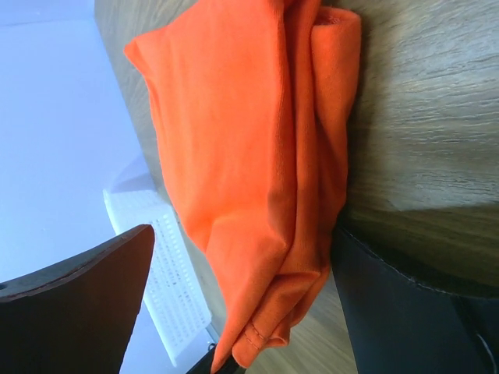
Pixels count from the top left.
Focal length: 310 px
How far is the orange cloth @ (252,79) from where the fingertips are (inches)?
2.7 in
